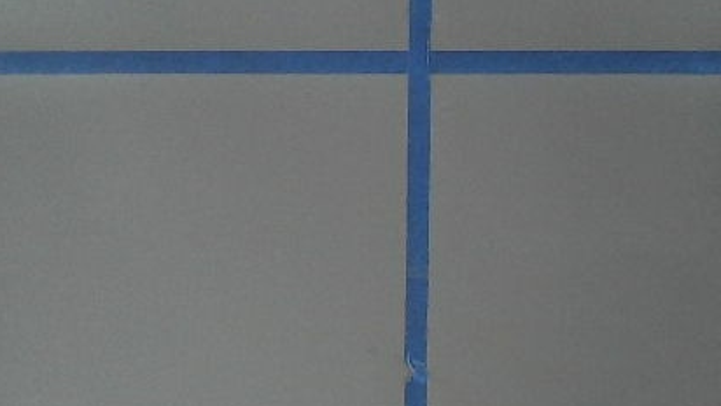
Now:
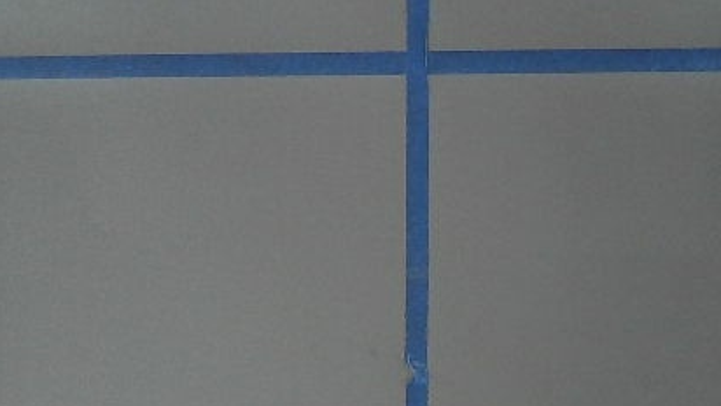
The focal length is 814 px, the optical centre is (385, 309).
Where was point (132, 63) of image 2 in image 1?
[134, 60]
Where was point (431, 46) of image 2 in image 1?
[433, 46]
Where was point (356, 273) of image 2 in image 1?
[356, 272]
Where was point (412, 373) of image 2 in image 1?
[411, 372]
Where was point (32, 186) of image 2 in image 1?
[33, 182]
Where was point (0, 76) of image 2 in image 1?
[2, 71]
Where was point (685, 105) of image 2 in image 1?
[685, 107]
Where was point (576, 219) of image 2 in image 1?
[576, 220]
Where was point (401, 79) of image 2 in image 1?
[403, 78]
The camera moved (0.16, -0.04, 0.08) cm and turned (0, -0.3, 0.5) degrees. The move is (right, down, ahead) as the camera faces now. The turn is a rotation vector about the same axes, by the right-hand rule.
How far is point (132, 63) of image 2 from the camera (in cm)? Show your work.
Same point in image 1: (134, 60)
Lens distortion: small
With the camera's turn undone = (134, 60) rotated by (0, 0.3, -0.5) degrees = (137, 63)
Shift in x = 137 - 132 = 5 px, too small to triangulate
Estimated depth ≈ 35.2 cm
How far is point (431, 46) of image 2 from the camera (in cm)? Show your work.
Same point in image 1: (433, 46)
Lens distortion: small
With the camera's turn undone = (433, 46) rotated by (0, 0.3, -0.5) degrees = (435, 45)
Shift in x = 435 - 431 = 4 px, too small to triangulate
Estimated depth ≈ 34.6 cm
